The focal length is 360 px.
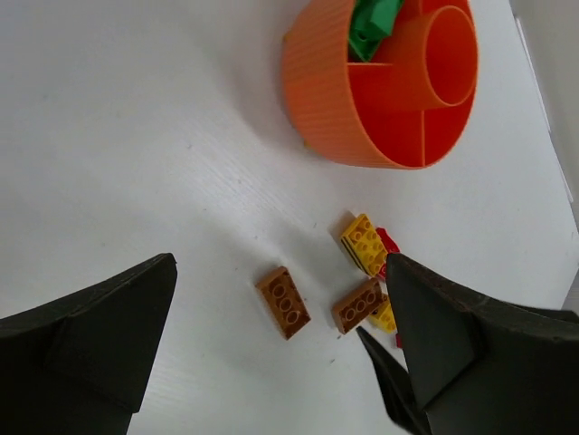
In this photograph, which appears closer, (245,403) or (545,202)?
(245,403)

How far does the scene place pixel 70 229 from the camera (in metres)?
0.226

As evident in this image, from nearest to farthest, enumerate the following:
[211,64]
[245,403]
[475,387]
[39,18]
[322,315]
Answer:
[475,387] → [39,18] → [211,64] → [245,403] → [322,315]

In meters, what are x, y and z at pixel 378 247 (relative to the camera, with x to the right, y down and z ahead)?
(0.090, 0.026, 0.367)

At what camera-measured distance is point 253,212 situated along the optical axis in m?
0.300

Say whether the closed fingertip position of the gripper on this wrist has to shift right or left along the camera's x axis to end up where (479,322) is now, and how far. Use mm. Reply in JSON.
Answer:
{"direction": "right", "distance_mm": 46}

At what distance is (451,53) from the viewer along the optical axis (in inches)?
10.02

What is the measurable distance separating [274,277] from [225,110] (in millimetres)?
144

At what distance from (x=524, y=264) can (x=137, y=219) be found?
2.099ft

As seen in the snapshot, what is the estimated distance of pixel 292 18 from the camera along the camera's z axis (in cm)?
29.3

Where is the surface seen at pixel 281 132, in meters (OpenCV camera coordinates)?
(-0.009, -0.077, 0.304)

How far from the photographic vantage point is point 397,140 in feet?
0.912

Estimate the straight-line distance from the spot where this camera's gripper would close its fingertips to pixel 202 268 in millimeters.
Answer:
149

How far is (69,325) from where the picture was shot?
0.260 feet

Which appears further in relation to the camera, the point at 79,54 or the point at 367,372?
the point at 367,372

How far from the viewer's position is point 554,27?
502 millimetres

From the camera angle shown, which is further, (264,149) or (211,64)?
(264,149)

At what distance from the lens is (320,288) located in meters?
0.356

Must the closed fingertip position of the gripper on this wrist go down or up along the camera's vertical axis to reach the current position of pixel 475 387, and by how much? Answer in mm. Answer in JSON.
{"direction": "down", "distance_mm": 19}

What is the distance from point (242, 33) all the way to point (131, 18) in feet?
0.263

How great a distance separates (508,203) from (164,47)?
1.761 ft

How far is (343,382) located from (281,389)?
0.279ft

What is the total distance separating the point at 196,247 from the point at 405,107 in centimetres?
18.7

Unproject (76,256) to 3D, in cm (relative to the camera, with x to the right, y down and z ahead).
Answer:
(-14.2, 2.2, 23.0)

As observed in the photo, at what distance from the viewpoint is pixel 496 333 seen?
0.067 metres

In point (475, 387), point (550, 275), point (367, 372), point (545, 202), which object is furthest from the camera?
point (550, 275)

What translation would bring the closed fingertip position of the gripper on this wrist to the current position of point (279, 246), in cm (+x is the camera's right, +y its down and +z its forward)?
(-0.6, 0.5, 17.0)
